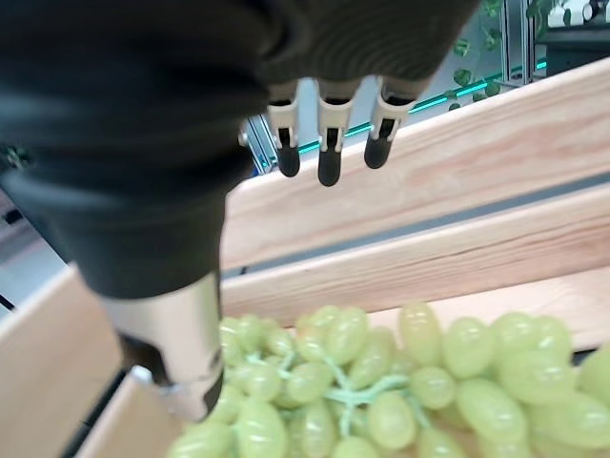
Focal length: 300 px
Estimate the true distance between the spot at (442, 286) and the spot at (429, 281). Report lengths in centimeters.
Close to 1.3 cm.

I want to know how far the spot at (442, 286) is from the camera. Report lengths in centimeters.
27.9 cm from the camera.

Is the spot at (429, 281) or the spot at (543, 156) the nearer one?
Pretty sure it's the spot at (543, 156).

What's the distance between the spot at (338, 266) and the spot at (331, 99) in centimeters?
My estimate is 17.9 cm.

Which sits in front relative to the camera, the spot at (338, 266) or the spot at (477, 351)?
The spot at (477, 351) sits closer.

